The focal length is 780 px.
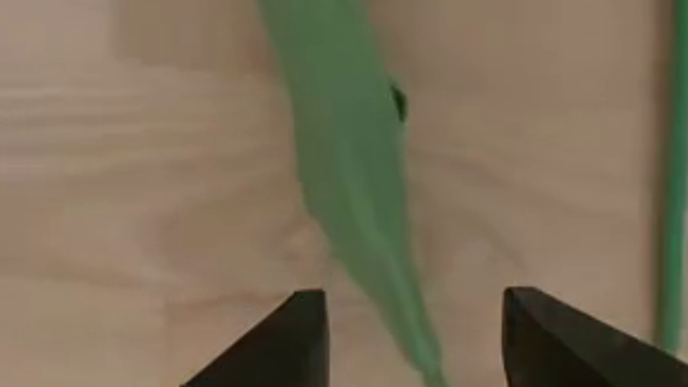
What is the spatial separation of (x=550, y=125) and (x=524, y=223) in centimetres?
2.2

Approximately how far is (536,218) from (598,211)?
0.042 ft

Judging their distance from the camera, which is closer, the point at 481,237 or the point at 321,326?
the point at 321,326

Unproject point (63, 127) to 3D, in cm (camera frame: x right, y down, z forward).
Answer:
(-5.5, -1.3, 15.1)

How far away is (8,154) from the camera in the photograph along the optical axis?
15.3cm

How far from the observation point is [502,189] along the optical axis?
0.157 metres

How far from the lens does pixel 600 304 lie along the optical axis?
6.63 inches

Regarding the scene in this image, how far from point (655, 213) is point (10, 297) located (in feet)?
0.453

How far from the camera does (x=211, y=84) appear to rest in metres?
0.148

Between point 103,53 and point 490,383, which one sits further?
point 490,383

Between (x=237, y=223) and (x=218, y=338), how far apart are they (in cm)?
2.9

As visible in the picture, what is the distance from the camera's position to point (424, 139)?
0.153 m

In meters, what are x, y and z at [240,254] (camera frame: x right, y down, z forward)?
(-0.022, 0.013, 0.163)

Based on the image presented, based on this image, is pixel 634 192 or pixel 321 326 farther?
pixel 634 192

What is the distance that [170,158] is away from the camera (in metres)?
0.154

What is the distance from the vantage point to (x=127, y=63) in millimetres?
146

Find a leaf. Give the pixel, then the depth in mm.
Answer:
[345,137], 146 mm

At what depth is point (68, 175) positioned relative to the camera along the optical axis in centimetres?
15.5
